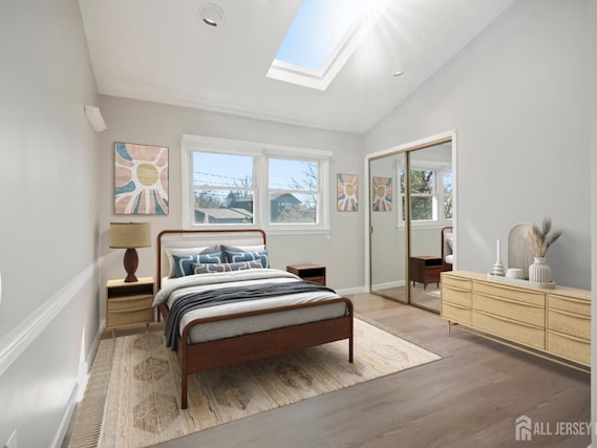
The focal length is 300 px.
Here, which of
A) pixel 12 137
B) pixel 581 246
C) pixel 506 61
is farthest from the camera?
pixel 506 61

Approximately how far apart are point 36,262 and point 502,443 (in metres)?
2.59

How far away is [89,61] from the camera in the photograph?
9.30 ft

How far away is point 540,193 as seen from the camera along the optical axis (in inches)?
115

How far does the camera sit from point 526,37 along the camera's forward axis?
3.00m

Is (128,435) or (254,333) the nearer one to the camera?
(128,435)

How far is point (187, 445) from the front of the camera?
5.41ft

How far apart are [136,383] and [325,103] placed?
3.92 m

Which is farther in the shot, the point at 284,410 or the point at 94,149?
the point at 94,149

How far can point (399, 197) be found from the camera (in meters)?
4.46

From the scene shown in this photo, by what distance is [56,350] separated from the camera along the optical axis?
1.59 metres

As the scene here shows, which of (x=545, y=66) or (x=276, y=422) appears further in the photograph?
(x=545, y=66)

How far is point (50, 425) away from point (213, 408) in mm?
870

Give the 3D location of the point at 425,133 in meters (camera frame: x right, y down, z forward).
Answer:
(1.69, -1.21, 4.02)

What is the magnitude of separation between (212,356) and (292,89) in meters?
3.29

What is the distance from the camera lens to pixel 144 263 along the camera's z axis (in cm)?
358

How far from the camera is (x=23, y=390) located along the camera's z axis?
115cm

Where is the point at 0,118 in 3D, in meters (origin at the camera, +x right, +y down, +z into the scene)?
(-1.03, -0.37, 1.00)

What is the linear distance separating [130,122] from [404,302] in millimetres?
4373

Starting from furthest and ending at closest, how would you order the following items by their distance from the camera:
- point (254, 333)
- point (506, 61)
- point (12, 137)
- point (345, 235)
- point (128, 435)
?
point (345, 235) → point (506, 61) → point (254, 333) → point (128, 435) → point (12, 137)

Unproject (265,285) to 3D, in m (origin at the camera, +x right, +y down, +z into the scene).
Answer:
(-0.31, 0.58, 2.79)

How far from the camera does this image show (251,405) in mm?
2004

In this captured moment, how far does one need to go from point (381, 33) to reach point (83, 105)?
10.2 feet
